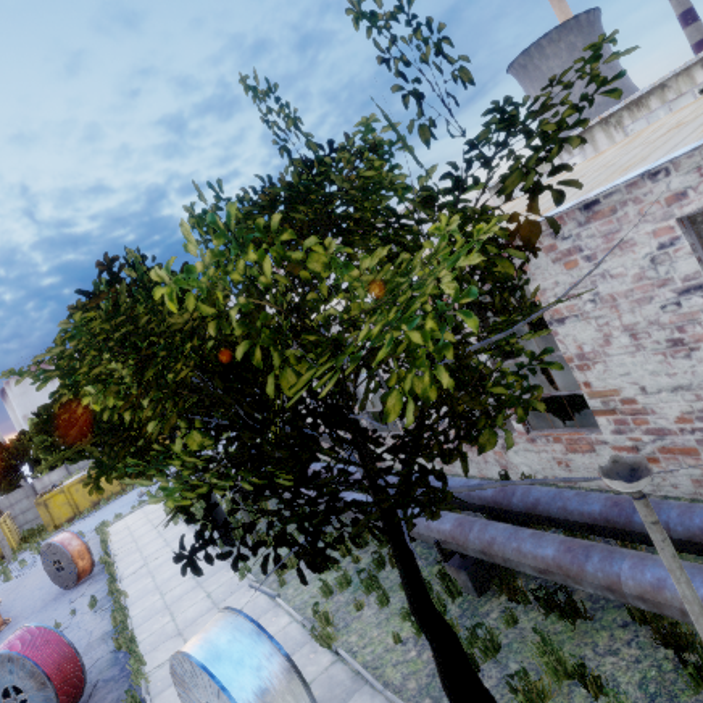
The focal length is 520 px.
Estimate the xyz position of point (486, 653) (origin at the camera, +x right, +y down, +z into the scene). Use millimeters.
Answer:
(1767, 4099, 7529)

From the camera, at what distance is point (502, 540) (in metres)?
7.76

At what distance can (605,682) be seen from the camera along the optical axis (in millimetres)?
6521

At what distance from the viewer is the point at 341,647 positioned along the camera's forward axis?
9.16 m

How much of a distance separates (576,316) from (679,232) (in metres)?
2.11

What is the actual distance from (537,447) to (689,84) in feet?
77.7

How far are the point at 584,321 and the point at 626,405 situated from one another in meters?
1.54

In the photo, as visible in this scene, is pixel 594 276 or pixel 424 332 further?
pixel 594 276

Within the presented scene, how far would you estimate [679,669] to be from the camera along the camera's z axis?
631cm

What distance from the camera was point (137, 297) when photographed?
15.9 ft

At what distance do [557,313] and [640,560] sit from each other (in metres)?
4.34

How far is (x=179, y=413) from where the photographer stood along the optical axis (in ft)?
13.7

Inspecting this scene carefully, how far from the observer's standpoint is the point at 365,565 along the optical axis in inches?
453

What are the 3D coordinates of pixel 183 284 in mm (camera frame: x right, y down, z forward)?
(-995, -395, 2899)

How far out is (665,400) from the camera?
28.2ft

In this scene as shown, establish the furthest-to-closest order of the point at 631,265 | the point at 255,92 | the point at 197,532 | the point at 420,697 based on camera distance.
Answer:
the point at 631,265 → the point at 420,697 → the point at 197,532 → the point at 255,92

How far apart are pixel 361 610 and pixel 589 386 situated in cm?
577

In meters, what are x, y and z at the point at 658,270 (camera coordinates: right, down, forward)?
(4.21, -1.17, 7.74)

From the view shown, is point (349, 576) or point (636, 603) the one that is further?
point (349, 576)

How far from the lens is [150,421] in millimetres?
4708

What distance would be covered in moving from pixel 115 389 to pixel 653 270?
7.31 m

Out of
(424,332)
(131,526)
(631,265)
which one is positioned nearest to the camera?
(424,332)

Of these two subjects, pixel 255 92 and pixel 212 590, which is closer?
pixel 255 92
